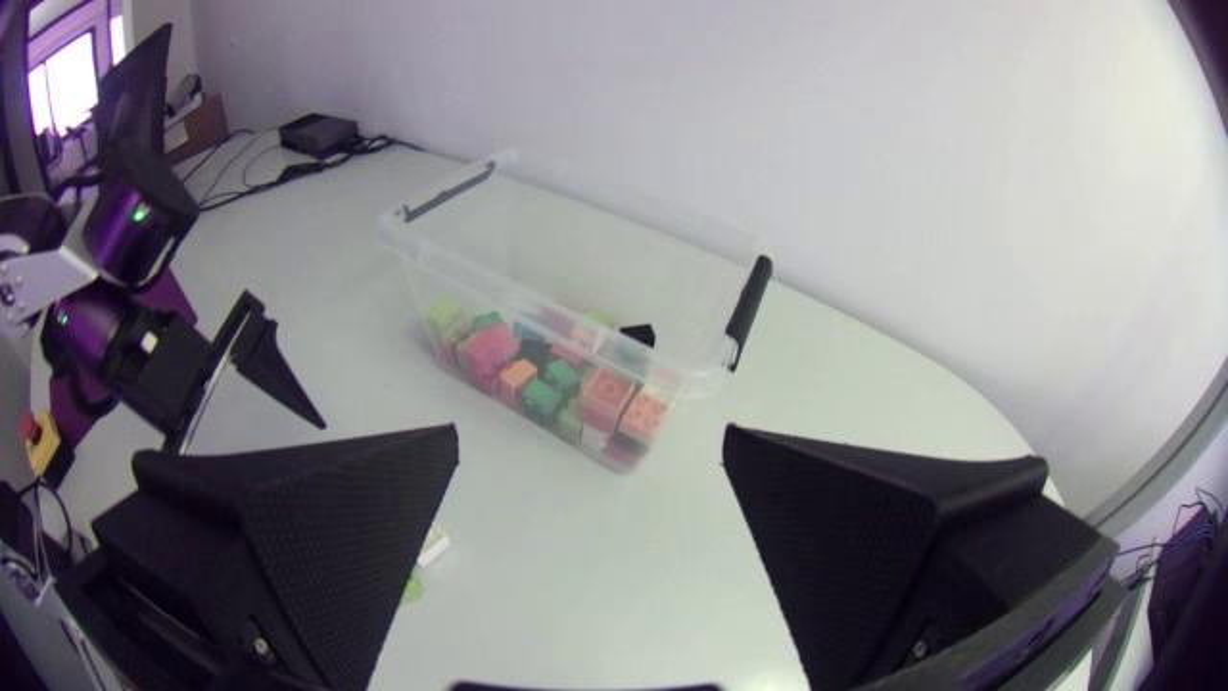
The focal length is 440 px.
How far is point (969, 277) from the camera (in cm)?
45.5
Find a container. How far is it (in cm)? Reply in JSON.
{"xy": [586, 288], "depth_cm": 46.1}
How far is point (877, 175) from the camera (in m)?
0.466
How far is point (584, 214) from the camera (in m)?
0.416
